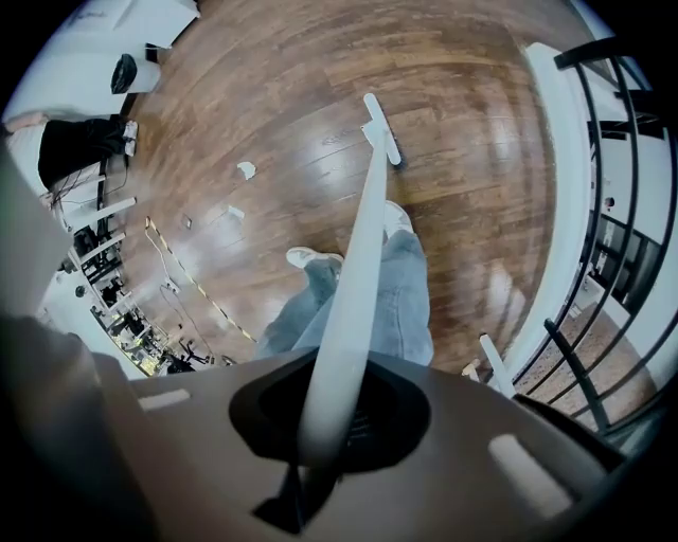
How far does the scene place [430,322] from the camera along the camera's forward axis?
0.826m

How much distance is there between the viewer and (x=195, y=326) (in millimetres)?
1528

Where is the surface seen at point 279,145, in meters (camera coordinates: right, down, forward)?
(-0.219, -0.473, 0.513)

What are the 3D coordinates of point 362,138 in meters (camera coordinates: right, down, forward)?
(0.094, -0.450, 0.463)

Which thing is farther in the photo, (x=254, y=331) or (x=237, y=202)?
(x=254, y=331)

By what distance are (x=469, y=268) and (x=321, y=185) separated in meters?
0.759

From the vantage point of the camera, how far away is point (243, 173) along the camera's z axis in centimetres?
58.5

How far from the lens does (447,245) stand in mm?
597

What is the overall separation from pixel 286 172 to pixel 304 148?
11.5 cm

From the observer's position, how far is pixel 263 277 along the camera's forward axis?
2.850 feet

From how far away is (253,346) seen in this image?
4.484 feet

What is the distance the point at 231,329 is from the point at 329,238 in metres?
1.337

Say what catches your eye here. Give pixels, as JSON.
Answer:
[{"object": "broom", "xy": [366, 242]}]

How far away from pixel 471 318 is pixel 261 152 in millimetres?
1378

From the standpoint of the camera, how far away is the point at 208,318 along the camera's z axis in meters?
1.303

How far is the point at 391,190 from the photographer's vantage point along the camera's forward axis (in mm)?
540

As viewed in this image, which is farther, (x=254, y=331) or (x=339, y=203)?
(x=254, y=331)

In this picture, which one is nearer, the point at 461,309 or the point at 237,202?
the point at 237,202
